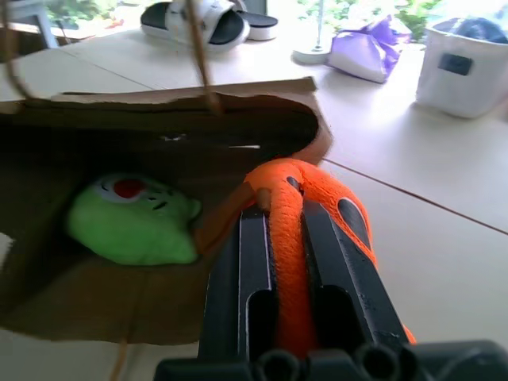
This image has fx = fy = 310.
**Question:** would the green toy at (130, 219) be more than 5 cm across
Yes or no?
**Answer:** yes

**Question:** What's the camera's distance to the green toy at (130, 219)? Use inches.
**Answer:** 8.2 in

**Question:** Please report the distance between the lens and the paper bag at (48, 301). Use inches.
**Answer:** 7.5 in

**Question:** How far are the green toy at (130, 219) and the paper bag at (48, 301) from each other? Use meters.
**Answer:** 0.068 m

